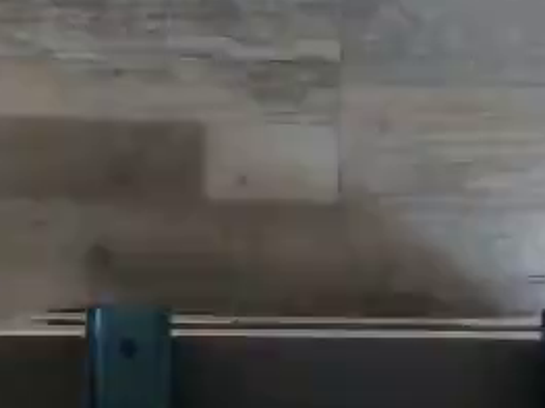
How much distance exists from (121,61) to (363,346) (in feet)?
1.38

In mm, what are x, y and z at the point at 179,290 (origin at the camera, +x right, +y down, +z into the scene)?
(-74, 69, 996)

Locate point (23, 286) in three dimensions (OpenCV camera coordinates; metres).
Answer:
(-0.198, 0.066, 0.999)

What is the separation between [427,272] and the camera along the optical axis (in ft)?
3.25

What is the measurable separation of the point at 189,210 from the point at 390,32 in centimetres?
21.3

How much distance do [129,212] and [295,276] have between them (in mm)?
142

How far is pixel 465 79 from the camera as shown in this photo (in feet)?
3.23

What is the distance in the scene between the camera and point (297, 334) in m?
0.66

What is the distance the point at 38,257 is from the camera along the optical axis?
998mm

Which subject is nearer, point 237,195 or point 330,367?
point 330,367

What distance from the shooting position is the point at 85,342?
65.7cm

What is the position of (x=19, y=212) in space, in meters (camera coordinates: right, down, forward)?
(-0.202, 0.007, 0.997)

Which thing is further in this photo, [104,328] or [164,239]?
[164,239]

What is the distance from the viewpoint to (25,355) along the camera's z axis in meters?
0.66

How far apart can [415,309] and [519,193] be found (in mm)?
123

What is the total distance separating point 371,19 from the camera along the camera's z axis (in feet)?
3.23

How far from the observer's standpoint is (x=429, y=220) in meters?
0.99

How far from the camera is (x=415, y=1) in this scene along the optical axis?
38.65 inches

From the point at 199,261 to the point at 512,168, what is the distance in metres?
0.26

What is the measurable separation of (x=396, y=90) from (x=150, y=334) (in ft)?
1.37

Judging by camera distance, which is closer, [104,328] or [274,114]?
[104,328]
